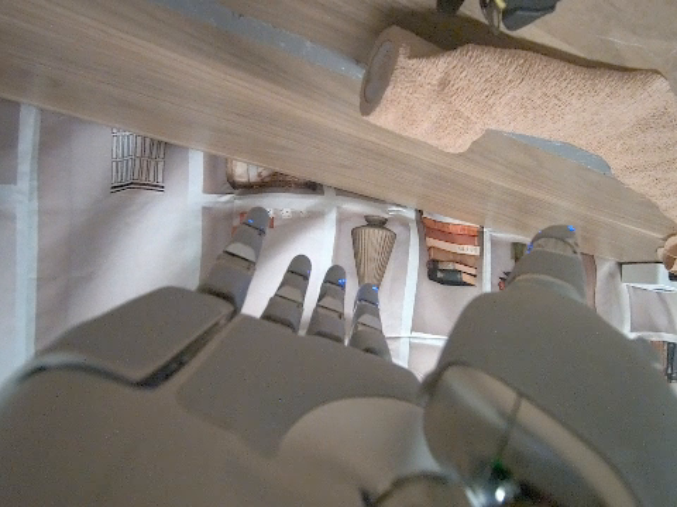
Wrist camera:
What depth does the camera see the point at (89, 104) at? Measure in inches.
about 14.0 inches

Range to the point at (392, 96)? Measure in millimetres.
about 179 millimetres

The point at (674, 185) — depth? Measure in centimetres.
about 30.6 centimetres

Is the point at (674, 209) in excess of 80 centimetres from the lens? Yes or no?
no

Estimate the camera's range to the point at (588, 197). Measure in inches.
about 15.0 inches

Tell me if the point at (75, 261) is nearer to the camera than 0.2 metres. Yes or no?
no

